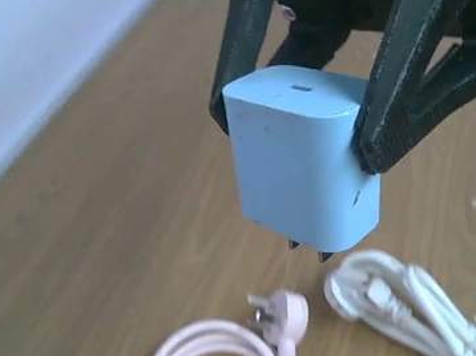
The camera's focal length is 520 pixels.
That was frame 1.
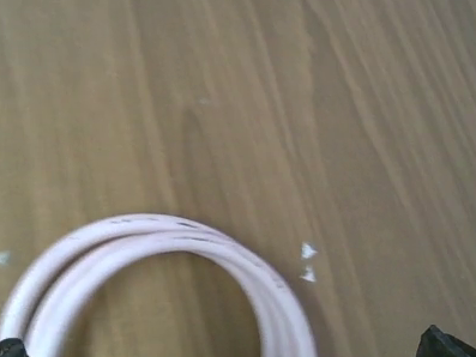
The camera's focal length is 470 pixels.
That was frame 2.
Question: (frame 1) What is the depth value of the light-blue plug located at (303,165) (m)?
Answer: The light-blue plug located at (303,165) sits about 0.134m away.

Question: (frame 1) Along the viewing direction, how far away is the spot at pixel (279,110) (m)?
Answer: Looks like 0.130m.

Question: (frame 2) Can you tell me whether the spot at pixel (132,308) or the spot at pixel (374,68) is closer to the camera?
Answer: The spot at pixel (132,308), by the look of it.

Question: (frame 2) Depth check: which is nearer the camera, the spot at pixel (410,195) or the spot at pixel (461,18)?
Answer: The spot at pixel (410,195) is nearer.

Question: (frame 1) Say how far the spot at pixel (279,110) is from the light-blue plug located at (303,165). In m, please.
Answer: About 0.015m.

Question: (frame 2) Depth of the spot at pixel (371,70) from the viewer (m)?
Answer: Estimated at 0.229m.

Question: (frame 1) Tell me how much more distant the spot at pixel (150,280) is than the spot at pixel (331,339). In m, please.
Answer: The spot at pixel (150,280) is 0.056m farther back.

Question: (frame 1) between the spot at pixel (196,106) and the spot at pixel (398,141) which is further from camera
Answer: The spot at pixel (196,106) is the more distant one.

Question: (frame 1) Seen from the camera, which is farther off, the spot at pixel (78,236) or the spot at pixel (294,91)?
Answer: I think the spot at pixel (78,236).

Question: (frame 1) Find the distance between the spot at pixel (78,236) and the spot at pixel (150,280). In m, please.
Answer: It comes to 0.085m.

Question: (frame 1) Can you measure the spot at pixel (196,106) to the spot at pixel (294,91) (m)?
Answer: Around 0.420m, point to point.

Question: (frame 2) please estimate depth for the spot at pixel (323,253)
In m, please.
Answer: 0.189m or so.

